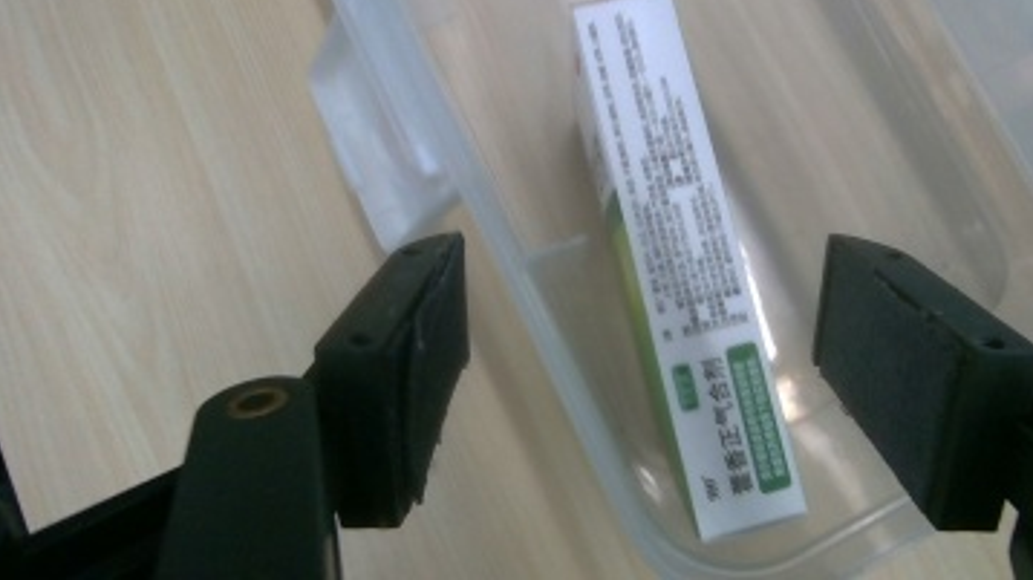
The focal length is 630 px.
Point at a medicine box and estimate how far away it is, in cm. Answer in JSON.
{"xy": [682, 290], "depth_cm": 15.7}
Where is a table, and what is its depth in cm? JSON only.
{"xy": [134, 116], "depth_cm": 26.1}
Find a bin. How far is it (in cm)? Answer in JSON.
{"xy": [466, 177], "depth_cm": 15.8}
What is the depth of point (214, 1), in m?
0.268
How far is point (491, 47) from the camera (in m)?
0.268
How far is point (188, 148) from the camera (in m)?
0.260
